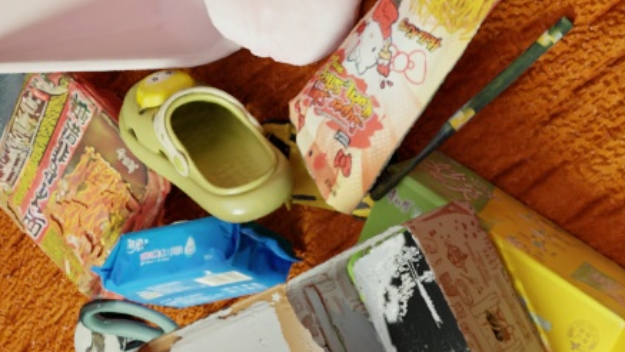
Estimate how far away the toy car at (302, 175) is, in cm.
103.5
